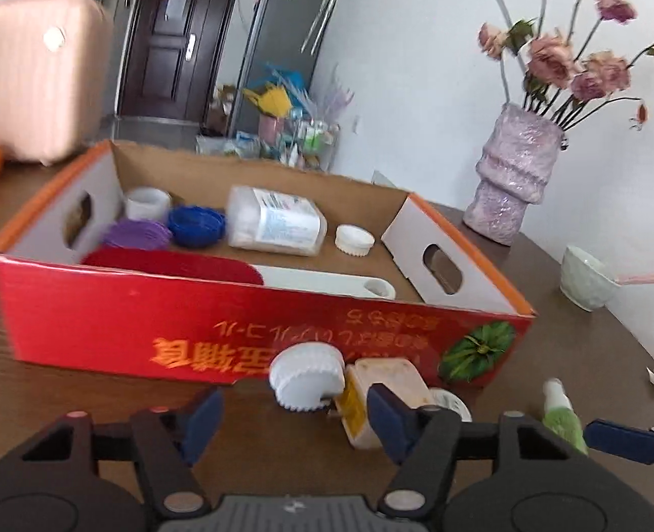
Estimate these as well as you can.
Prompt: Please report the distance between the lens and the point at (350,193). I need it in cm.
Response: Looks like 39.4 cm.

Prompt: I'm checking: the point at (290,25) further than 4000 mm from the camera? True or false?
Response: false

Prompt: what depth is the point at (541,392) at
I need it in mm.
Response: Estimated at 277 mm.

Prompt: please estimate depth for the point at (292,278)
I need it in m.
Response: Its depth is about 0.267 m.

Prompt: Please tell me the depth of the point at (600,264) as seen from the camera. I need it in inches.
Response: 20.9 in, roughly.

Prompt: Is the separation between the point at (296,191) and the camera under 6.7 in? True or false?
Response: false

